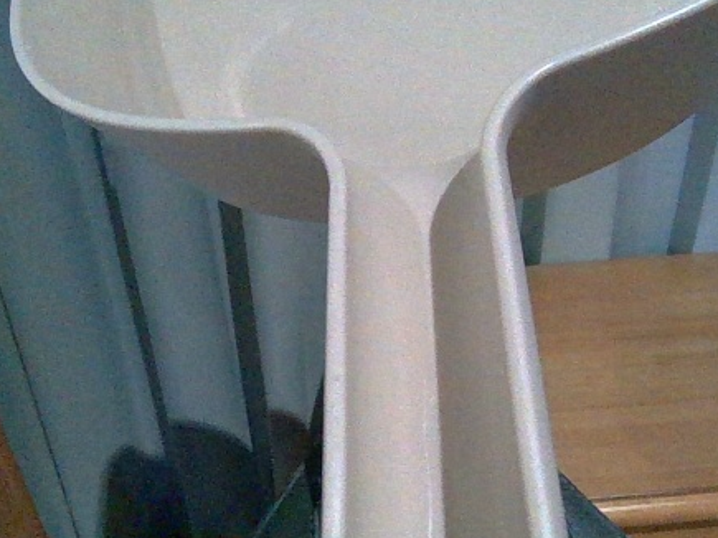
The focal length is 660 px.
> Locate the beige-pink dustpan and estimate the distance from the camera (meters).
(425, 416), 0.103 m
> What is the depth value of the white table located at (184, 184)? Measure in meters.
This image doesn't seem to have a white table in it.
